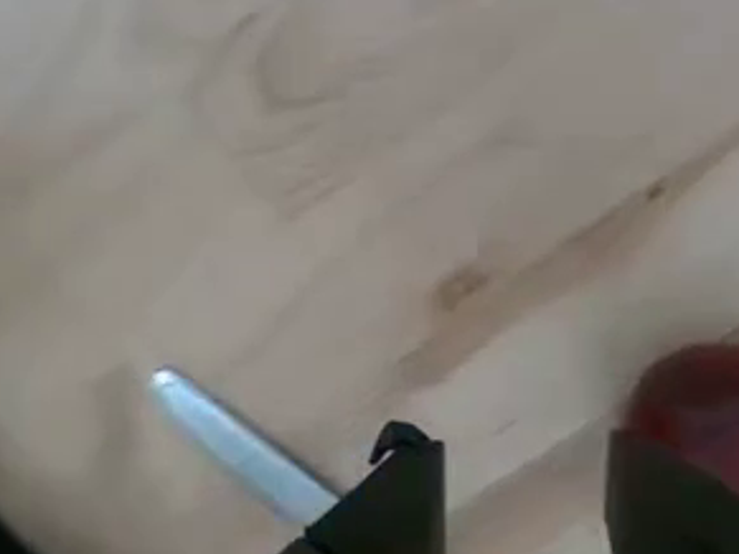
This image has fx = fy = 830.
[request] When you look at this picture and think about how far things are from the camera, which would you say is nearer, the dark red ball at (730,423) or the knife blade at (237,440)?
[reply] the dark red ball
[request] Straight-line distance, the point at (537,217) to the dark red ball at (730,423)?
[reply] 0.072 m
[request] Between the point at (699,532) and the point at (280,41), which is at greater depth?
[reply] the point at (280,41)
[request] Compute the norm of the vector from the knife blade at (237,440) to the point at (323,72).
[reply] 0.110 m
